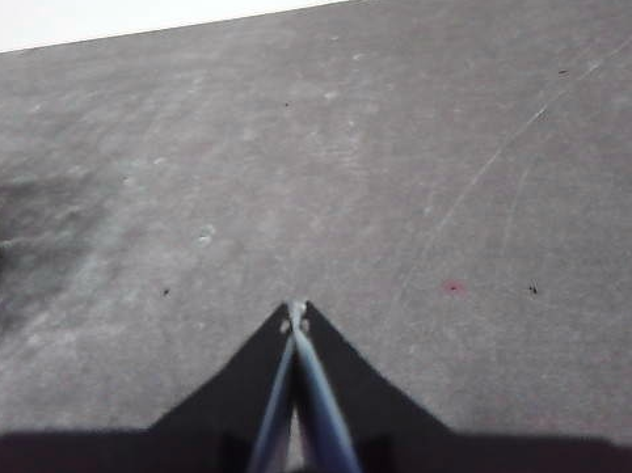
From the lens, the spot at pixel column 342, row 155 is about 42.3 centimeters away.
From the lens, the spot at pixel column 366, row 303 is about 30.2 centimeters away.
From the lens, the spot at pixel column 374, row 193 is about 37.9 centimeters away.
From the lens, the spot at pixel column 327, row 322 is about 12.0 centimeters away.
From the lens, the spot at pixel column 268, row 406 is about 8.9 centimeters away.
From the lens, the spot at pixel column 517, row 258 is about 30.8 centimeters away.
